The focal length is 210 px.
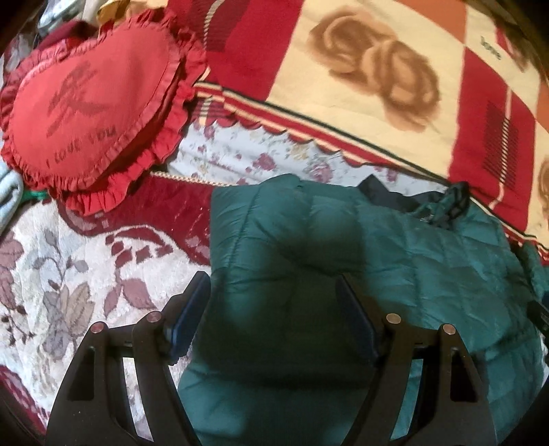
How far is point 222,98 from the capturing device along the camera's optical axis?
10.19 inches

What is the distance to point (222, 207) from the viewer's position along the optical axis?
189mm

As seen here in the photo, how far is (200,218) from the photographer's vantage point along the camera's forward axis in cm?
26.2

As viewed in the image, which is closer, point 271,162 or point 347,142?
point 347,142

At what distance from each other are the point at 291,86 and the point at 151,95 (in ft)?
0.67

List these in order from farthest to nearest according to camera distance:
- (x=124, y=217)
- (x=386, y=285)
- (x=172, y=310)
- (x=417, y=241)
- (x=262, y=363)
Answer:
(x=124, y=217) > (x=417, y=241) > (x=386, y=285) > (x=262, y=363) > (x=172, y=310)

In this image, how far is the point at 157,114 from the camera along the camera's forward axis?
0.25 m

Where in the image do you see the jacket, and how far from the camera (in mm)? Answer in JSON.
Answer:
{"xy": [378, 267], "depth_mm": 142}

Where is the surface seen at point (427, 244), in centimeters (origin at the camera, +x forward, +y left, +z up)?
(16.0, -14.6, -1.9)

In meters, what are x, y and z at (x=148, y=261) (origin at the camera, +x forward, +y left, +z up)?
(0.212, 0.142, -0.043)

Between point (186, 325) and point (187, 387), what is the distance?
0.210 feet

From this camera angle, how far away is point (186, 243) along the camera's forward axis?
0.770ft

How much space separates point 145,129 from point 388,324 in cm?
34.5

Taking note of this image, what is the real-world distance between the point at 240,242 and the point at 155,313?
92mm

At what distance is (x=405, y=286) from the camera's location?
0.421ft

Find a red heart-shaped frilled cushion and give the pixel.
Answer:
(89, 116)

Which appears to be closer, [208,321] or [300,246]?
[208,321]

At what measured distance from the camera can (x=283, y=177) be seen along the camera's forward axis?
0.24 metres

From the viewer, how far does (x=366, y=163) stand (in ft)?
0.81
